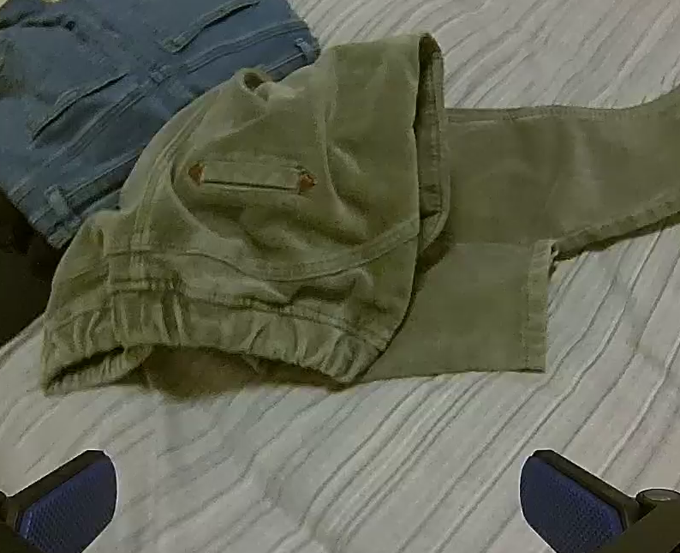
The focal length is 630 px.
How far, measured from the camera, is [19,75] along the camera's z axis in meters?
0.519

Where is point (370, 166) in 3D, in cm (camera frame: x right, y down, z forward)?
(2.2, -7.7, 44.6)

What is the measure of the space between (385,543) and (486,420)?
4.06 inches

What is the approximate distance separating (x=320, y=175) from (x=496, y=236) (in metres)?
0.140

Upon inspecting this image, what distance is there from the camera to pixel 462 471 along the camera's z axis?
15.22 inches

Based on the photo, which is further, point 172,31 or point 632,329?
point 172,31

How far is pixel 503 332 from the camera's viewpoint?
42.9 cm

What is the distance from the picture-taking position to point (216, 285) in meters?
0.437

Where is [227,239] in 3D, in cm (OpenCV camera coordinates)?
(-7.9, -2.6, 44.3)

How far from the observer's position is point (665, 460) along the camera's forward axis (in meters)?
0.353

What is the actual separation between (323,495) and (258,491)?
4.6 centimetres

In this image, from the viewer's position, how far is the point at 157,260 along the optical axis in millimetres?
437

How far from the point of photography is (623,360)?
403 millimetres

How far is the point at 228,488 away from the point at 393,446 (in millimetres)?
116

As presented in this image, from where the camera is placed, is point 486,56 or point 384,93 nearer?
point 384,93

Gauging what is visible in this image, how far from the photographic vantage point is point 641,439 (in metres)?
0.365

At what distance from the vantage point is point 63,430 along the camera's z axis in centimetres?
47.3

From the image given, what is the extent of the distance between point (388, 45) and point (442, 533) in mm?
342

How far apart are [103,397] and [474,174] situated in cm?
34.9

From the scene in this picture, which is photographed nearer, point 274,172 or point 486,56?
point 274,172

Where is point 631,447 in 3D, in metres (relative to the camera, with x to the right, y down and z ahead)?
(0.186, 0.106, 0.364)
